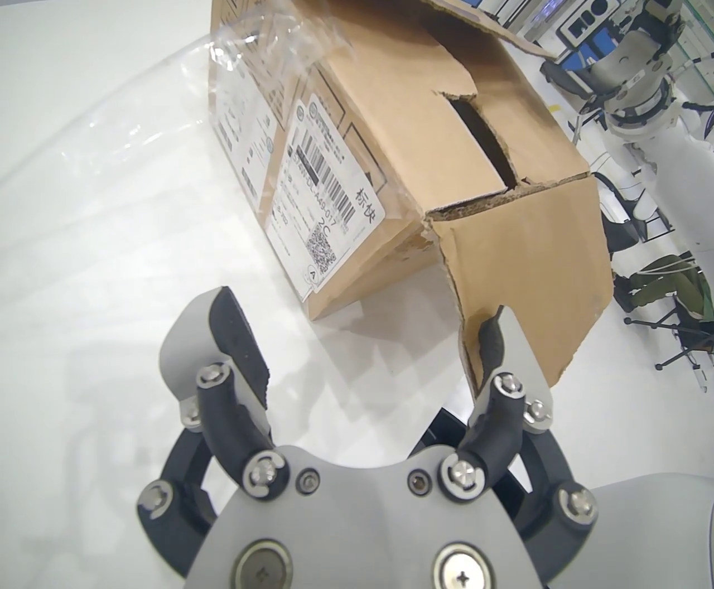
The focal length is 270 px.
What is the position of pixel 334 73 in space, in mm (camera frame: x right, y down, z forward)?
(-13, -99, 115)

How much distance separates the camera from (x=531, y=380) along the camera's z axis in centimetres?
8.7

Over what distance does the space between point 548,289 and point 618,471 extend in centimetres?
229.4

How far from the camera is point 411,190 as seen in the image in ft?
0.357

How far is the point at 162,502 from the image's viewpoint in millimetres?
61

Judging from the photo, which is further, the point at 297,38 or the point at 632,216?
the point at 632,216

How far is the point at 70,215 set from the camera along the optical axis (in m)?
0.182

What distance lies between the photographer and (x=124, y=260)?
190 millimetres

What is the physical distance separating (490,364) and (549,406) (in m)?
0.023

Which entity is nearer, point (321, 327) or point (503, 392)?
point (503, 392)

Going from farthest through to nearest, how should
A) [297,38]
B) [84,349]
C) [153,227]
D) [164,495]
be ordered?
[153,227] > [84,349] > [297,38] > [164,495]

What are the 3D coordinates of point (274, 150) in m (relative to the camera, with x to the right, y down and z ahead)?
(-0.059, -0.096, 0.175)

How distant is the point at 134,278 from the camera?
18.9 cm

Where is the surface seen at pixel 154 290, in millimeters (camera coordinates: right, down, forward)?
(-155, -3, 192)

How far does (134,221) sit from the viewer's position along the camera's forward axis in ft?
0.660

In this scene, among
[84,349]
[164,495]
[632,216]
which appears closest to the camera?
[164,495]

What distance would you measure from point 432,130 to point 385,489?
14.6cm

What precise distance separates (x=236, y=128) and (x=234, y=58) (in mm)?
48

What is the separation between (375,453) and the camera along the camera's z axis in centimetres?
22.0

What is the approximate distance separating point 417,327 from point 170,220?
24.7cm

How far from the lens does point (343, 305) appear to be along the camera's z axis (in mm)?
243

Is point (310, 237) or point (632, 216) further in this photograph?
point (632, 216)

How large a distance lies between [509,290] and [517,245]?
2.7 centimetres
